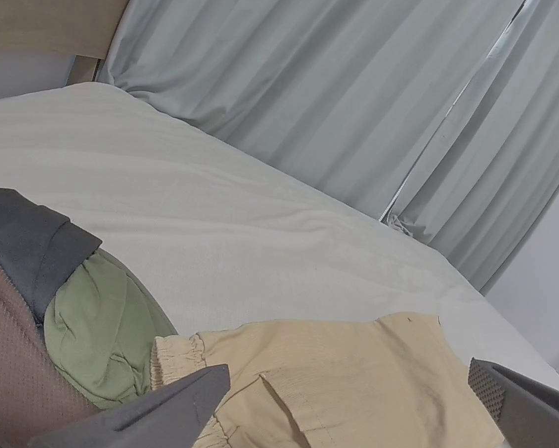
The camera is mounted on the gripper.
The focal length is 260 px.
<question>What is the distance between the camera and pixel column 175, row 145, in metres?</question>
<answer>around 0.676 m</answer>
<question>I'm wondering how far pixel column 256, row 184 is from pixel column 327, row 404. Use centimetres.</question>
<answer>around 63.7 cm</answer>
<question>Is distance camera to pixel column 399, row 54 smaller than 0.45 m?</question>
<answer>no</answer>
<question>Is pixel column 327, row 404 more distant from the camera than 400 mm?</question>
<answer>no</answer>
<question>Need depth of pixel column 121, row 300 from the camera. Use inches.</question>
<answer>around 7.3 in</answer>
